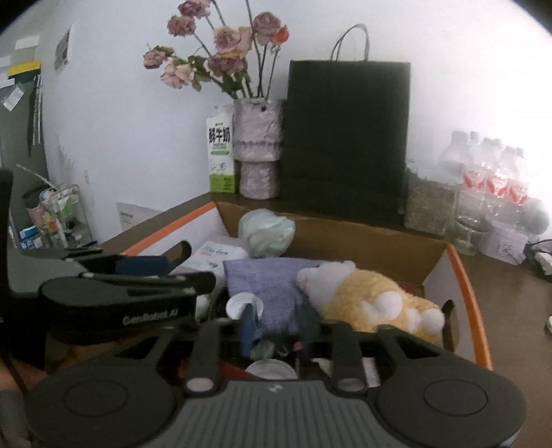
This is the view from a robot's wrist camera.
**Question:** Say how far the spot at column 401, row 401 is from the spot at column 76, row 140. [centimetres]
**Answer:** About 178.5 cm, straight-line.

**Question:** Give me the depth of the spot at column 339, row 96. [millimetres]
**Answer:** 420 mm or so.

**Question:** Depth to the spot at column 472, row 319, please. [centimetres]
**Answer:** About 15.5 cm from the camera.

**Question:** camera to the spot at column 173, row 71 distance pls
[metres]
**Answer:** Close to 0.421 m.

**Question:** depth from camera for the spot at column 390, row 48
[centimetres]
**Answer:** 39.8 cm from the camera.

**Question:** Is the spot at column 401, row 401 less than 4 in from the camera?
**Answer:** yes

